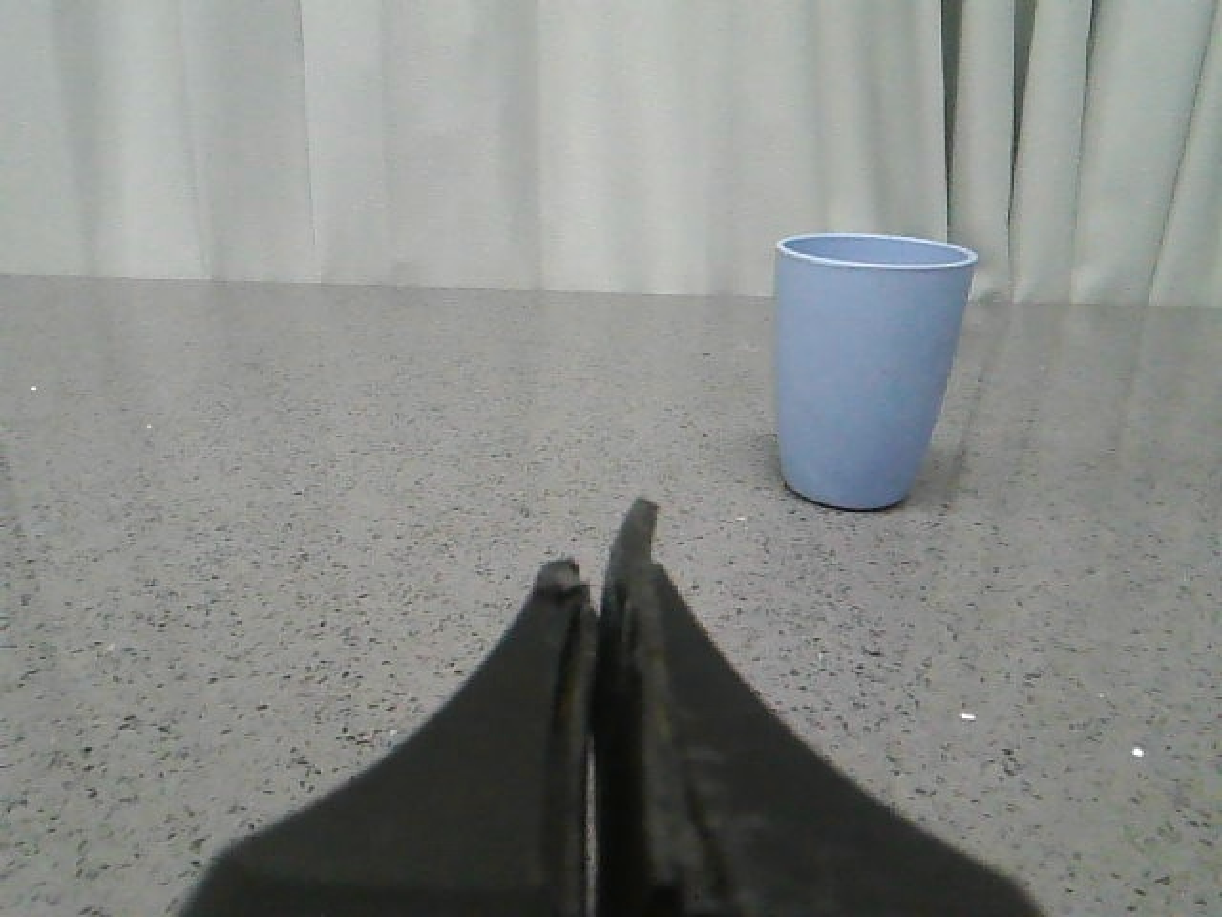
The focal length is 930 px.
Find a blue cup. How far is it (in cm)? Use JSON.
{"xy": [869, 369], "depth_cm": 36.3}
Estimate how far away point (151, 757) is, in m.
0.242
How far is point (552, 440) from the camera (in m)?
0.462
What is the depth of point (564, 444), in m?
0.460
